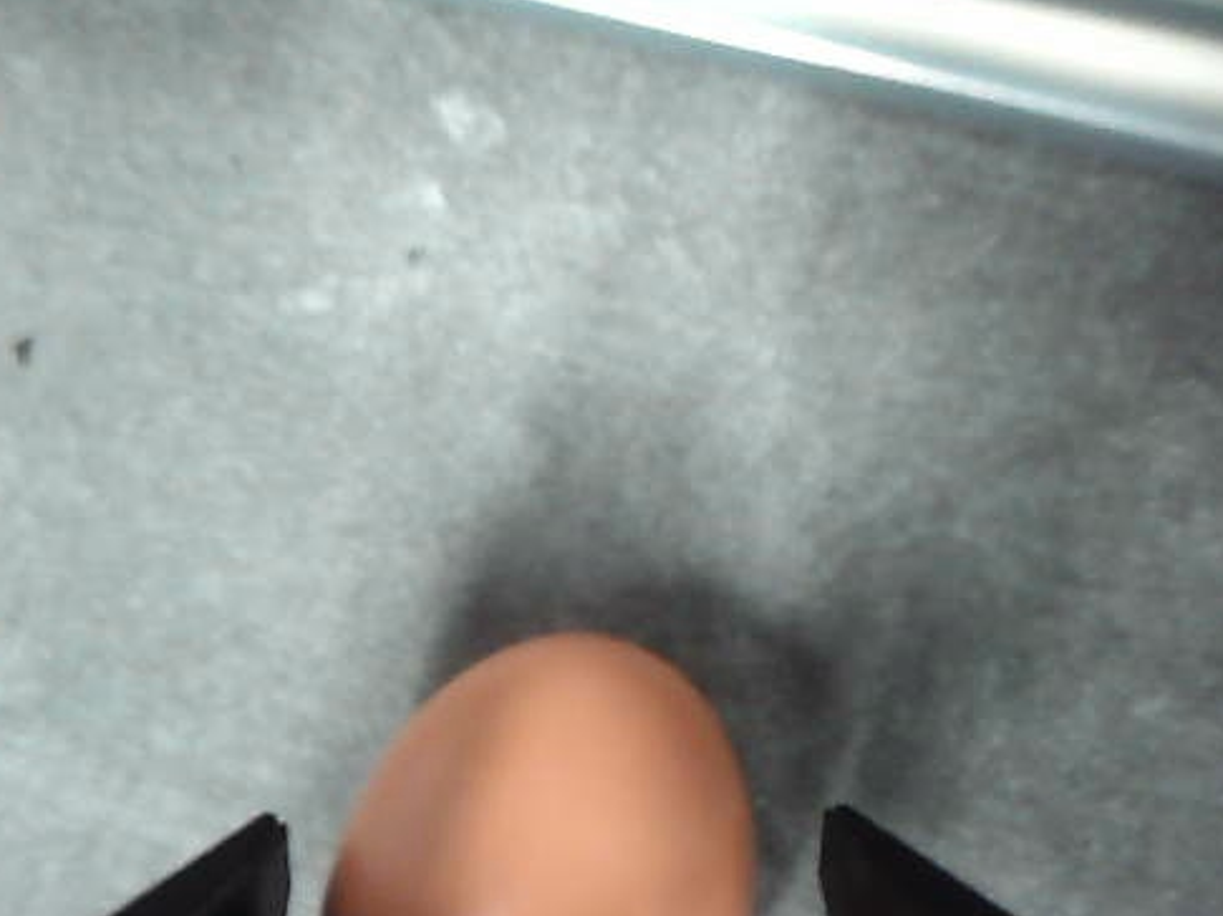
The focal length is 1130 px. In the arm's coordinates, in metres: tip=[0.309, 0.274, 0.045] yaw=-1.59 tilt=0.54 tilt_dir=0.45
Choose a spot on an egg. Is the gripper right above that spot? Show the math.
Egg: at (538, 907)
Spot straight below the gripper: (558, 847)
Gap right in the image ≈ 0.003 m
Gap up in the image ≈ -0.002 m
Image right, in the arm's axes = (cos(yaw), sin(yaw)) = (cos(-1.59), sin(-1.59)) = (-0.019, -1.000)
Image up, in the arm's axes = (-sin(yaw), cos(yaw)) = (1.000, -0.019)
Move = gap right × image right + gap up × image up = 0.003 × (-0.019, -1.000) + (-0.002) × (1.000, -0.019) = (-0.002, -0.003) m
New position = tip + move = (0.309, 0.274) + (-0.002, -0.003) = (0.307, 0.271) m
Distance to move = √((-0.002)² + (-0.003)²) = 0.004 m
Lined up (within 0.02 m)? 0.004 < 0.02, so yes
